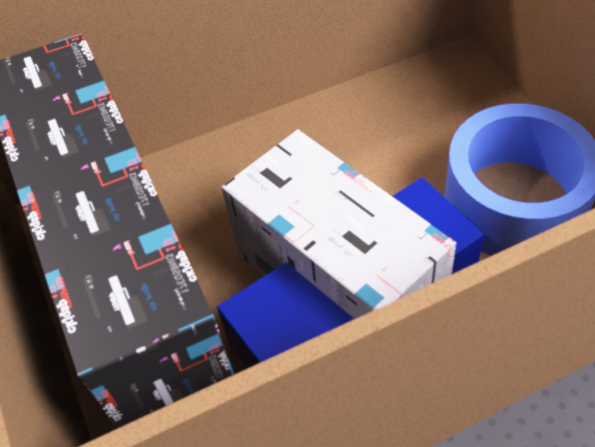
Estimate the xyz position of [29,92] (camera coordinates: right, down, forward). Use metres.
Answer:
(-0.144, -0.071, 0.429)

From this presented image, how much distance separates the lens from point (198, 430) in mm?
292

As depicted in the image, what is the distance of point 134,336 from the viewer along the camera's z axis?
0.33 meters

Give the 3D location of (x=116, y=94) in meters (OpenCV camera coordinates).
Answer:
(-0.123, -0.088, 0.535)

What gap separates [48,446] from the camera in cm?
34.0

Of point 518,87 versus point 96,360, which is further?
point 518,87

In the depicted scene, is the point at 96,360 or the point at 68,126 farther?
the point at 68,126

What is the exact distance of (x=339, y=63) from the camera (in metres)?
0.60

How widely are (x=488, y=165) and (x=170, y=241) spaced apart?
0.28 metres

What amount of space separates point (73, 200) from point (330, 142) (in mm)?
246

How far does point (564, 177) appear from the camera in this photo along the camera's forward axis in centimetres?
53.2

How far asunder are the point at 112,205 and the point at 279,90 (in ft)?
0.82

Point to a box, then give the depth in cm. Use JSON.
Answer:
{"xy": [102, 234], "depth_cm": 36.7}

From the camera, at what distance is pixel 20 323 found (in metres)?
0.40

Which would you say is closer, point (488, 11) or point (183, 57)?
point (183, 57)

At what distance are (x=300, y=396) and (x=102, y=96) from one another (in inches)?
8.16

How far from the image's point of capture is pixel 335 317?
0.44 metres

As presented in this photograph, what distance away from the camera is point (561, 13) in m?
0.51
